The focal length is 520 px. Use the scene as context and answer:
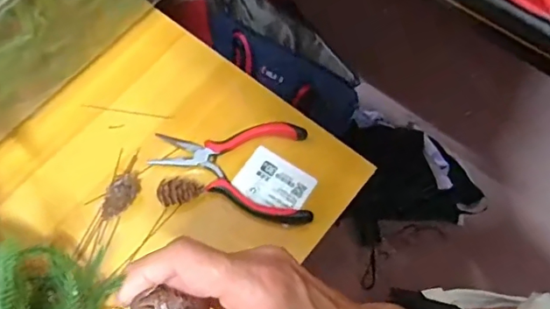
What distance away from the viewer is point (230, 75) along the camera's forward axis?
0.470 m

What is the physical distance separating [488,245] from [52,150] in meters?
0.846

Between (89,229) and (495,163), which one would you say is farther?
(495,163)

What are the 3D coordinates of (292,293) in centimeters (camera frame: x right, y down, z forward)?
(0.9, 6.6, 24.5)

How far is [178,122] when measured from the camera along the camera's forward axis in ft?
1.476

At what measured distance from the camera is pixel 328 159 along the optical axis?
0.442 metres

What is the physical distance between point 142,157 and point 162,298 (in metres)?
0.210

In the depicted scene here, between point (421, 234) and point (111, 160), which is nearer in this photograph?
point (111, 160)

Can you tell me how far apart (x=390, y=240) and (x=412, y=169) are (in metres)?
0.137

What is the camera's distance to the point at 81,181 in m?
0.433

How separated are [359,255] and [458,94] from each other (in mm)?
388

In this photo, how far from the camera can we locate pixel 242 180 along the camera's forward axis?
1.435 ft

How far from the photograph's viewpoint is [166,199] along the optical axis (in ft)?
1.337

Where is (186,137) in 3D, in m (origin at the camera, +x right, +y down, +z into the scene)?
(-0.076, -0.014, 0.444)

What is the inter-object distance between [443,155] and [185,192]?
696 millimetres

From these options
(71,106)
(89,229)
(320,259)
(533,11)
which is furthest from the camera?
(320,259)

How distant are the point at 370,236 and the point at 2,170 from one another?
2.175ft

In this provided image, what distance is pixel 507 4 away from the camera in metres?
0.312

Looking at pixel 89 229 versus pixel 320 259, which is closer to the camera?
pixel 89 229

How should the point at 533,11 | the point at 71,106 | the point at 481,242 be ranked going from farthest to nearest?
the point at 481,242 → the point at 71,106 → the point at 533,11

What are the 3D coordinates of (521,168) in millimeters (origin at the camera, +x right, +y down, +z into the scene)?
(485, 28, 1022)

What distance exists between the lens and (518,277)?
992mm

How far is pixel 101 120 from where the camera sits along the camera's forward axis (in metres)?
0.454
